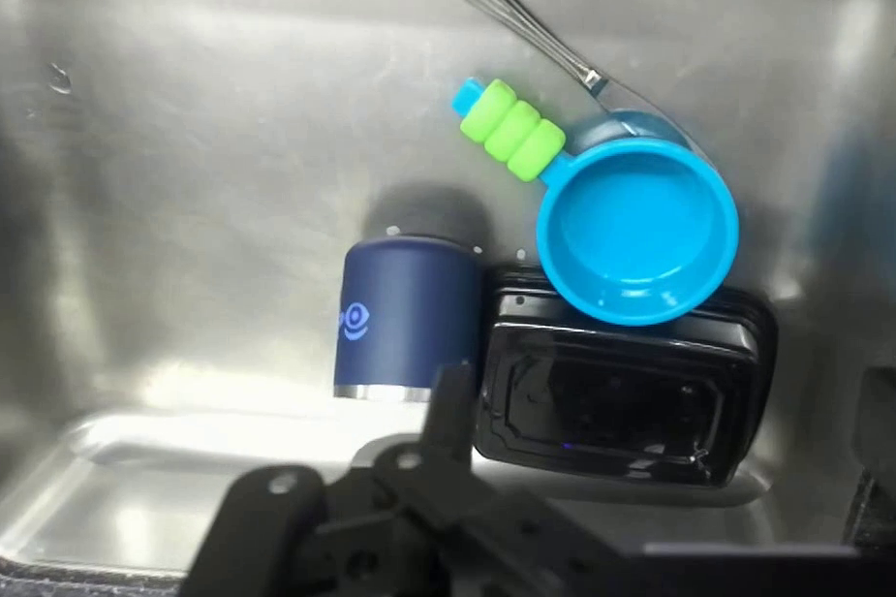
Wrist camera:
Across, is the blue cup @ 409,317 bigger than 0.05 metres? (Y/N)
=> Y
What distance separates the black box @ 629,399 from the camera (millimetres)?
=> 463 millimetres
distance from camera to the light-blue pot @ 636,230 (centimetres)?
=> 46.8 centimetres
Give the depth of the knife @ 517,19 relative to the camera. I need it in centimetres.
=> 40.6 centimetres
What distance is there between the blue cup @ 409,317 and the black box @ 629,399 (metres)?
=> 0.153 metres
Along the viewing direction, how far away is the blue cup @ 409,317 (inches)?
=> 16.3 inches
